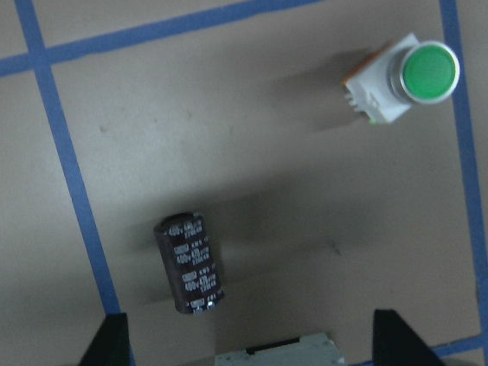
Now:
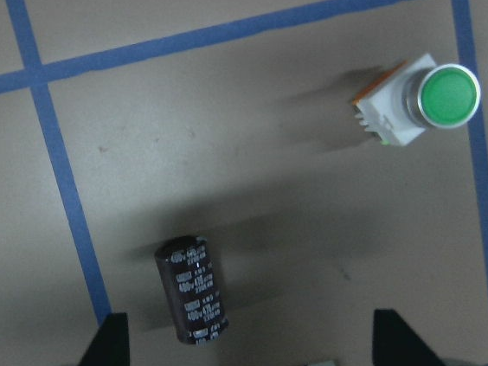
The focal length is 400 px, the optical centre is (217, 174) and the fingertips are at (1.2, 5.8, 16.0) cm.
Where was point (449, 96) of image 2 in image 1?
[429, 72]
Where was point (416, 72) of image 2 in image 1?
[400, 51]
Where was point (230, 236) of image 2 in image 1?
[227, 216]
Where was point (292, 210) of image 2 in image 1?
[285, 189]
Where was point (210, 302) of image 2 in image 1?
[207, 274]
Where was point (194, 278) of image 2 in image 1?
[191, 250]
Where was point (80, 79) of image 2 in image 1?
[82, 61]
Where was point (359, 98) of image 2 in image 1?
[348, 78]
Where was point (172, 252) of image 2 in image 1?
[170, 226]
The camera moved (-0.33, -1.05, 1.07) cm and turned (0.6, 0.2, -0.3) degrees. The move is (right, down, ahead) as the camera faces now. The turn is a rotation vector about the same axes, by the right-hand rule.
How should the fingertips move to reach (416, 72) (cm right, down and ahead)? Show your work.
In image 1: (400, 51)
Lens distortion: small
Without the rotation = (400, 51) rotated by (-0.6, -0.2, 0.3) degrees = (398, 57)
Parallax in x = 398 - 416 = -18 px
Pixels from centre = 398 - 217 = 181 px
Depth = (focal length · move right - pixels from centre · move ahead) / parallax = (400 · (-0.33) - 181 · 1.07) / (-18) = (-132 - 193.67) / (-18) = -325.67 / (-18) = 18.1 cm
Right of the camera = (x - centre x) · depth / focal length = (416 - 217) · 18.1 / 400 = 9.0 cm
Down from the camera = (y - centre y) · depth / focal length = (72 - 174) · 18.1 / 400 = -4.6 cm
From the fingertips = (right, down, depth) - fingertips = (9.0, -4.6, 18.1) - (1.2, 5.8, 16.0) = (7.8, -10.4, 2.1) cm
Is that point where the fingertips would close? no
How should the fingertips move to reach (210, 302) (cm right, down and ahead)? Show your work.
In image 1: (207, 274)
Lens distortion: small
Without the rotation = (207, 274) rotated by (-0.6, -0.2, 0.3) degrees = (205, 278)
Parallax in y = 278 - 302 = -24 px
Pixels from centre = 278 - 174 = 104 px
Depth = (focal length · move down - pixels from centre · move ahead) / parallax = (400 · (-1.05) - 104 · 1.07) / (-24) = (-420 - 111.28) / (-24) = -531.28 / (-24) = 22.1 cm
Right of the camera = (x - centre x) · depth / focal length = (210 - 217) · 22.1 / 400 = -0.4 cm
Down from the camera = (y - centre y) · depth / focal length = (302 - 174) · 22.1 / 400 = 7.1 cm
From the fingertips = (right, down, depth) - fingertips = (-0.4, 7.1, 22.1) - (1.2, 5.8, 16.0) = (-1.6, 1.3, 6.1) cm
Is that point where the fingertips would close? no
